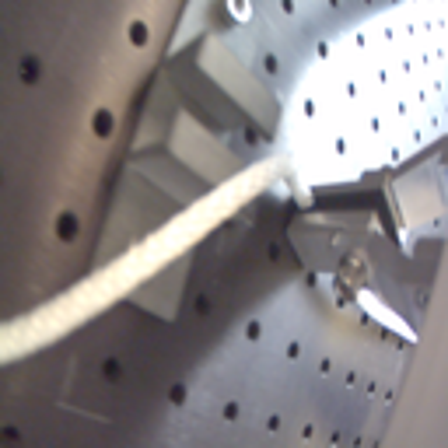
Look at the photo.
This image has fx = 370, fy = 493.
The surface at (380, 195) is 43 millimeters above the work surface.
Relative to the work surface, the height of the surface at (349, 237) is 38 millimeters.
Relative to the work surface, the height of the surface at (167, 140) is 27 millimeters.
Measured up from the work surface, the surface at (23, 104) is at 0 millimeters.
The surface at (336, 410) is 0 millimeters above the work surface.
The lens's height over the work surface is 104 millimeters.
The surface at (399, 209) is 46 millimeters above the work surface.
